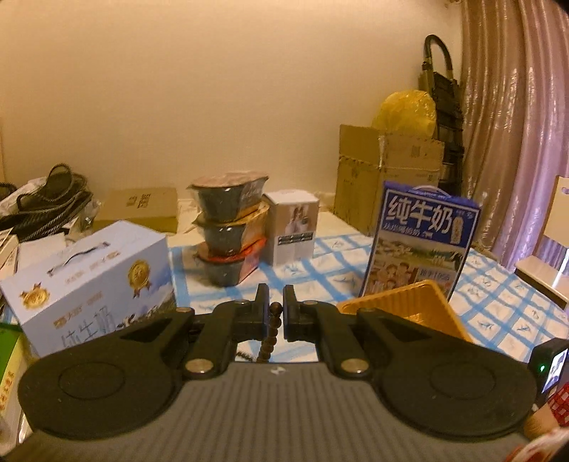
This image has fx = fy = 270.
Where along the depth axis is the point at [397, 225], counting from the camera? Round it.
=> 51 cm
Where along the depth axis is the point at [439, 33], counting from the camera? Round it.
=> 130 cm
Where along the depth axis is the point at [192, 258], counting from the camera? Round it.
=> 70 cm
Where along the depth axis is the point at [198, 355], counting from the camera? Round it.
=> 6 cm
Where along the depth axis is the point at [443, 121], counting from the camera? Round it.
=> 144 cm
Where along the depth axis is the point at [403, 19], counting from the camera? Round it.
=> 118 cm
